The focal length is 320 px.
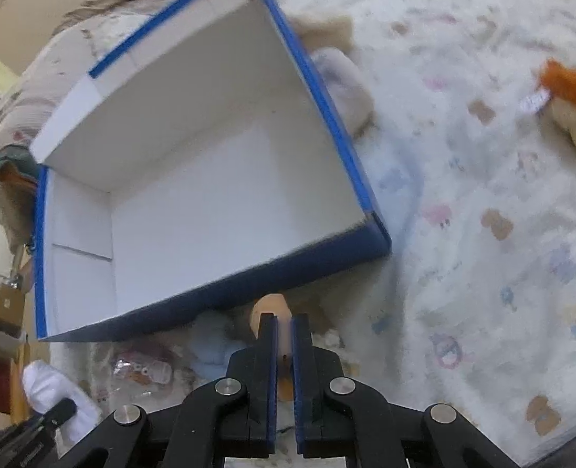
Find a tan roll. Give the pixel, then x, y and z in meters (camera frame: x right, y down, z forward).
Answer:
(270, 305), at (-0.007, 0.029, 0.128)

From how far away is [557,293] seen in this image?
166mm

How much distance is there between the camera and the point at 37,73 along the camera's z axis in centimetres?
66.9

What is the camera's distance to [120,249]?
0.389 m

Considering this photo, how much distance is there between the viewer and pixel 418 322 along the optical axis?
0.208 meters

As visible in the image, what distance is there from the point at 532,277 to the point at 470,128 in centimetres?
14.4

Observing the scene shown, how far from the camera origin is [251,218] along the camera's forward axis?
12.44 inches

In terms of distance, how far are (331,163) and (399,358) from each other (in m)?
0.182

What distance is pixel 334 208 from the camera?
28.4 centimetres

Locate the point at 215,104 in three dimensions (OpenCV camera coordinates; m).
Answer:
(-0.083, -0.148, 0.342)

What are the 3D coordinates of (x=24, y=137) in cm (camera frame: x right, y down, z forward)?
(-56.5, -21.2, 50.2)

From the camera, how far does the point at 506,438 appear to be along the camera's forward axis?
144 mm

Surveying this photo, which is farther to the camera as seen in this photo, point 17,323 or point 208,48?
point 17,323

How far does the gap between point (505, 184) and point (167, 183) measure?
1.200 ft

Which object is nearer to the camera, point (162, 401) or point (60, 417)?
point (60, 417)

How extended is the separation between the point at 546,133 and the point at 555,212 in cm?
7.9

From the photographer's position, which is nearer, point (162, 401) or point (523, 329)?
point (523, 329)

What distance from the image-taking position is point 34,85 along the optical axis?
0.579 meters
